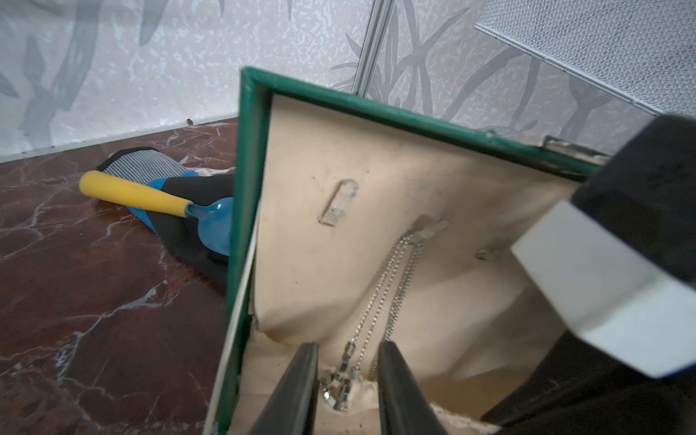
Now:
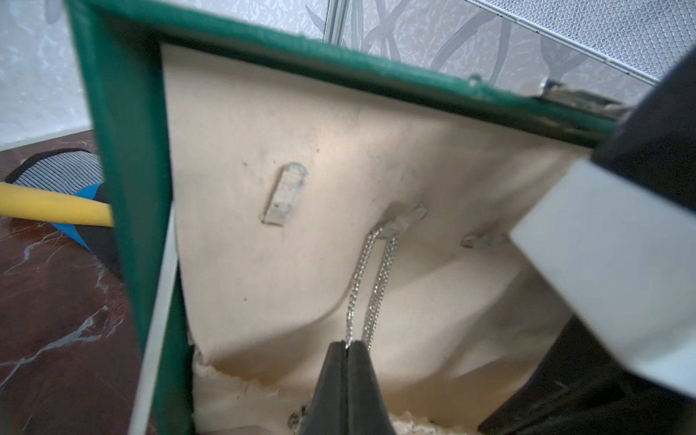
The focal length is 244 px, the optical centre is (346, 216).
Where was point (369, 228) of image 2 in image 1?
[400, 234]
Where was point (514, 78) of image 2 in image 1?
[541, 110]
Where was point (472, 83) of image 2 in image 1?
[489, 135]
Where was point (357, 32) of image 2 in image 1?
[391, 59]
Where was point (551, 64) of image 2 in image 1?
[579, 100]
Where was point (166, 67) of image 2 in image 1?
[273, 109]
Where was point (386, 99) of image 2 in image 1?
[423, 137]
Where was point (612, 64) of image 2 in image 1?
[639, 105]
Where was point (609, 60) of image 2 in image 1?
[636, 101]
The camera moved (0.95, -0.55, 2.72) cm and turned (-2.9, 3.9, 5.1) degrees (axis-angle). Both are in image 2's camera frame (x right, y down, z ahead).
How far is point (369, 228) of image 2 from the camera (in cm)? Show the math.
In image 1: (400, 234)
Lens distortion: small
Without the rotation = (400, 234) rotated by (2.9, -3.9, -5.1) degrees = (384, 217)
Parallax in x = 384 - 369 = 15 px
Pixels from centre = 384 - 346 = 38 px
Depth = (focal length * move right - pixels from centre * move ahead) / parallax = (244 * 0.95 - 38 * 2.72) / 15 = (231.8 - 103.36) / 15 = 128.44 / 15 = 8.6 cm
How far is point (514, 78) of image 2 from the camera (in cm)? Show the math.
In image 1: (541, 110)
Lens distortion: small, but non-square pixels can throw off triangulation
Depth by eye: about 44.9 cm
